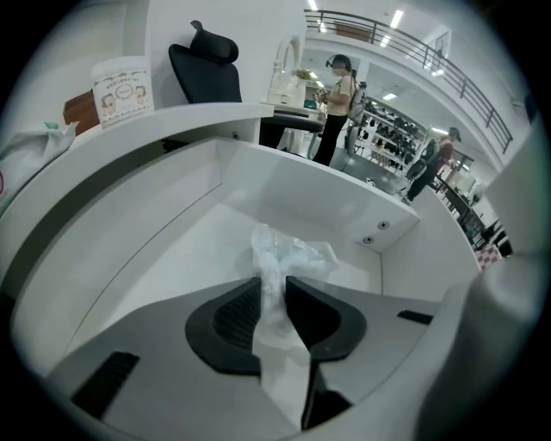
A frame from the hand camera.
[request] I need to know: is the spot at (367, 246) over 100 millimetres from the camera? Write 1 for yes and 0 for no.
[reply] 1
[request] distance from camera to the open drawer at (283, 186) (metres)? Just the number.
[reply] 0.165
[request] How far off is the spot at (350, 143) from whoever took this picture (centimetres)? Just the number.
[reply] 127.4
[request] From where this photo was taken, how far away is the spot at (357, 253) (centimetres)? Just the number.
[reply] 15.5
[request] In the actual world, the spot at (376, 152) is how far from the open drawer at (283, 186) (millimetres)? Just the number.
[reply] 4283
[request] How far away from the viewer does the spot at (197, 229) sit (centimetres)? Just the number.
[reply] 14.8
